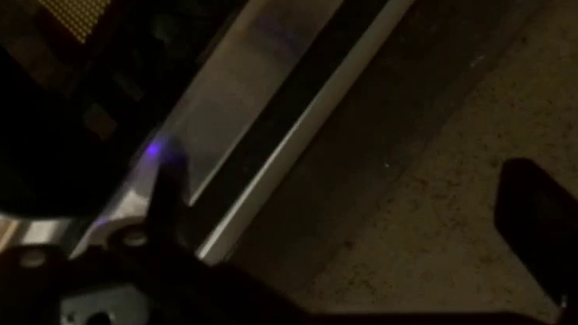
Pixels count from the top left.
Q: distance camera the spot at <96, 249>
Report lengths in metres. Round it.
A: 0.12 metres.
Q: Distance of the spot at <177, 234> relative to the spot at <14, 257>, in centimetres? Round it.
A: 4 centimetres.
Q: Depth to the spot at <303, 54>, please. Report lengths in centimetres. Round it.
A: 16 centimetres.
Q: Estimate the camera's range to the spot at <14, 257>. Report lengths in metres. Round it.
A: 0.10 metres.
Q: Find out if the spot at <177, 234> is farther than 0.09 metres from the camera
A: Yep.
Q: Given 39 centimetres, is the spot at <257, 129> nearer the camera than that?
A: Yep.
